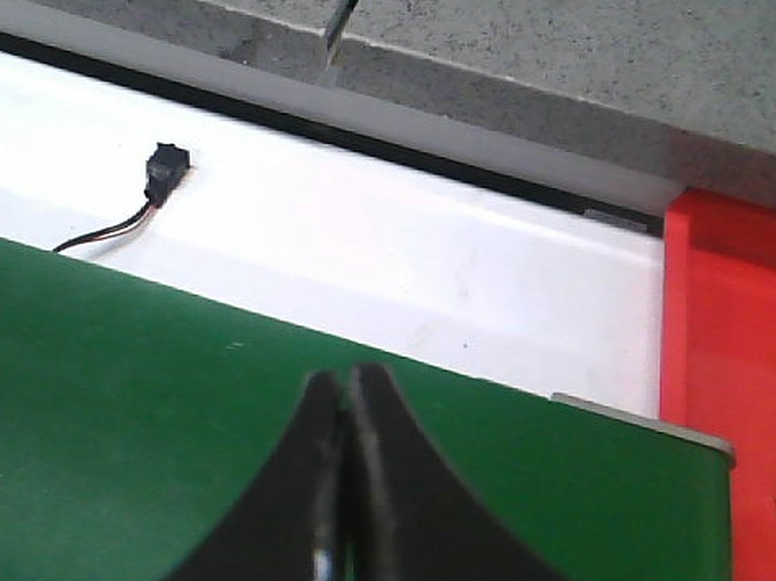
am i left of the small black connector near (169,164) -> no
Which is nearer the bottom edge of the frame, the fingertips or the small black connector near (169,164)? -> The fingertips are closer to the bottom edge than the small black connector near (169,164).
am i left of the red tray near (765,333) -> yes
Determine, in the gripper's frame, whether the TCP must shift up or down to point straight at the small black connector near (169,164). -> Go down.
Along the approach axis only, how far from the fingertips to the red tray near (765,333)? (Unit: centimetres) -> 31.4 cm in the pointing direction.
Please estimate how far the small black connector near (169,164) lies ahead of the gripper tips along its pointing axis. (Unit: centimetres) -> I'd say 36.9 cm.
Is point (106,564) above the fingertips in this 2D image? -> No.
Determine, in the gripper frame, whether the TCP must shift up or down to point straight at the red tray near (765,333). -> You'd move down.
